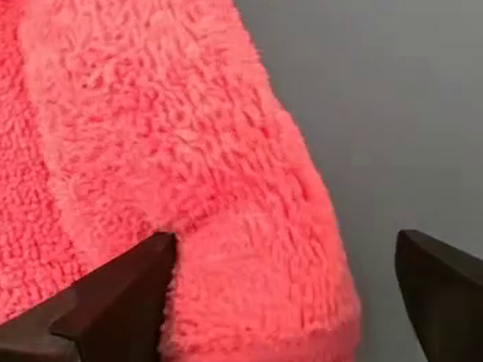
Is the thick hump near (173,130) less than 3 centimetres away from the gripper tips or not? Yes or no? no
